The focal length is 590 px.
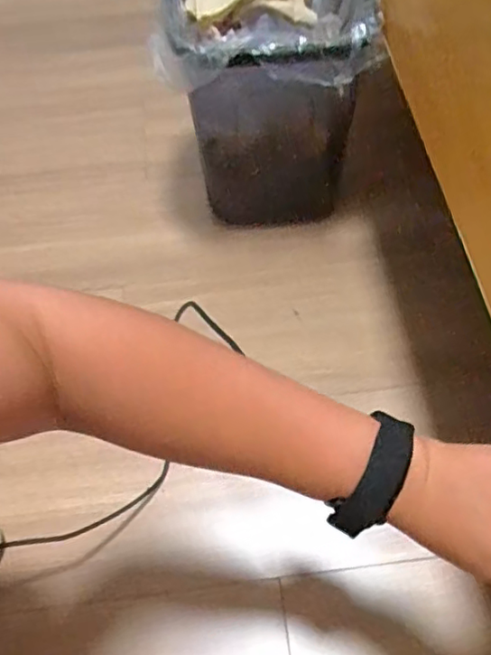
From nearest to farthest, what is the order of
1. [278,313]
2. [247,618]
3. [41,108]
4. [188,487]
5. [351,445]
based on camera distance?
1. [351,445]
2. [247,618]
3. [188,487]
4. [278,313]
5. [41,108]

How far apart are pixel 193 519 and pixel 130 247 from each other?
1.242 ft

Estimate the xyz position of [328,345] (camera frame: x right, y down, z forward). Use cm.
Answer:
(10.2, 2.3, 72.6)

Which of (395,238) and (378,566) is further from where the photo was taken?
(395,238)

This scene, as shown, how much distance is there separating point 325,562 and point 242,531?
9.0 cm

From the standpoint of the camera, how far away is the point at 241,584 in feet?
1.889

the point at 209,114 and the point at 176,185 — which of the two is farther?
the point at 176,185

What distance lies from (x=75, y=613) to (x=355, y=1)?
688mm

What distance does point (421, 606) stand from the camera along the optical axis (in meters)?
0.558

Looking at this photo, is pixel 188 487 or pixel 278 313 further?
pixel 278 313

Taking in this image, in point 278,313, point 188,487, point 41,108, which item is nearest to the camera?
point 188,487

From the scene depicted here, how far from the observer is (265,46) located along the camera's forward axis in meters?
0.578

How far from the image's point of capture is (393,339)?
72.3cm

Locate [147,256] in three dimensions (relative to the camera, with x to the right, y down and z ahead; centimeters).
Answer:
(-13.0, -9.4, 80.3)

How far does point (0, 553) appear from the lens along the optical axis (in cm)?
60.1

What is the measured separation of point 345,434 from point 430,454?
55mm

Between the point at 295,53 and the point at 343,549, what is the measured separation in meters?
0.491

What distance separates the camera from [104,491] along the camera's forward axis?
63.8 cm

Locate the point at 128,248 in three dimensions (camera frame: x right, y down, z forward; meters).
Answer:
(-0.156, -0.104, 0.809)

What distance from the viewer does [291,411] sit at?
0.323m

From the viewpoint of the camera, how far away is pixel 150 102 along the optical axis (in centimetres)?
92.0

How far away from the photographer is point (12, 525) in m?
0.626

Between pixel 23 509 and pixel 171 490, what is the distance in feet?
0.530
